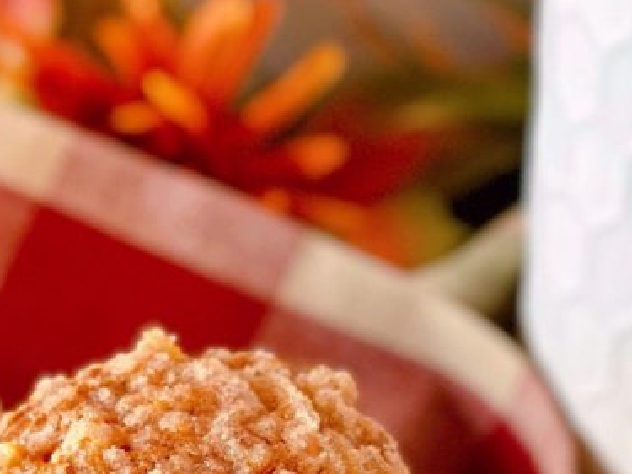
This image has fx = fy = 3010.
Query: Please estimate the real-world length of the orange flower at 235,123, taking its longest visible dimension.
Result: approximately 0.102m
